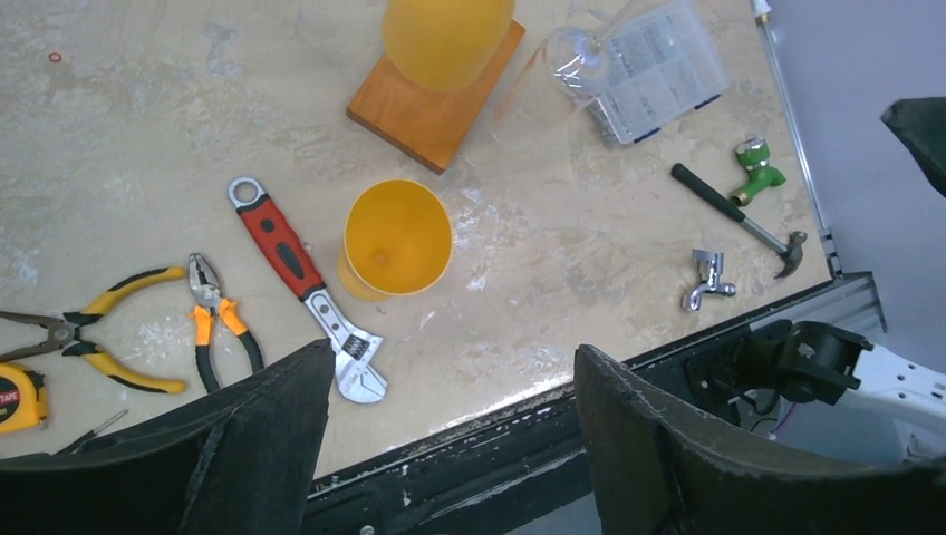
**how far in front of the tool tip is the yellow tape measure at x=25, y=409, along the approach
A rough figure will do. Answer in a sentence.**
The forward offset of the yellow tape measure at x=25, y=409 from the gripper's fingertips along the approach axis is 4 in.

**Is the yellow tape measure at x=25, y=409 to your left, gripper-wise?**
yes

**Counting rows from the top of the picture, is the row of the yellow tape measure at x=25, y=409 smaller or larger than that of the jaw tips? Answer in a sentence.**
The row number is larger for the yellow tape measure at x=25, y=409.

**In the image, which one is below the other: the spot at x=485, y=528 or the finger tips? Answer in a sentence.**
In the image, the spot at x=485, y=528 is below the finger tips.

